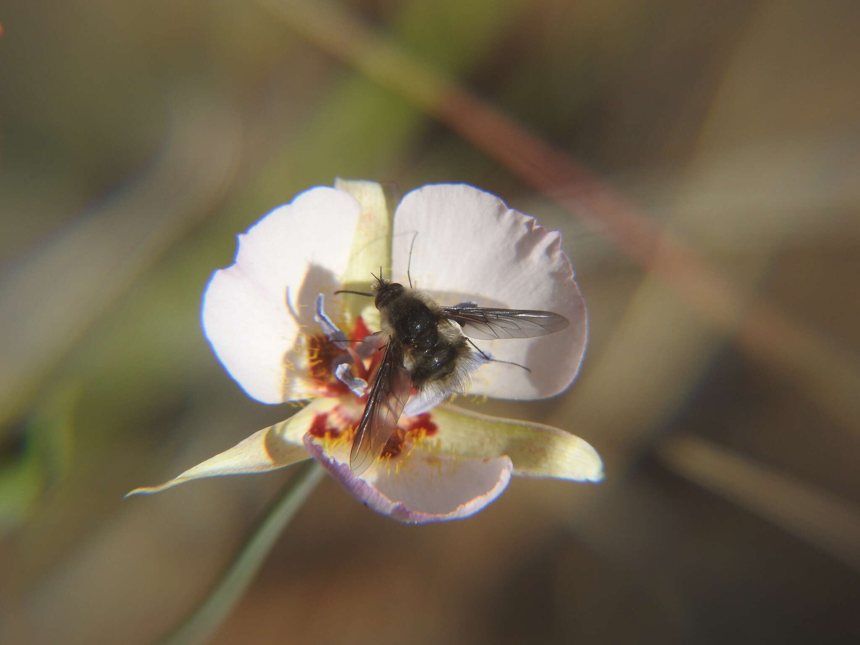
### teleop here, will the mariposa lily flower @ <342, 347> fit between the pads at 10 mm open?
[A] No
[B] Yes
A

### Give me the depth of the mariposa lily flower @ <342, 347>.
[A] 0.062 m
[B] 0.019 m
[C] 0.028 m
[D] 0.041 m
A

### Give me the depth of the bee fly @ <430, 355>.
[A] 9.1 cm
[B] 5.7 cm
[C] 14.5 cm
B

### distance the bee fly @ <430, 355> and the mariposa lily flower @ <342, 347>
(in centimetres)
0.8 cm

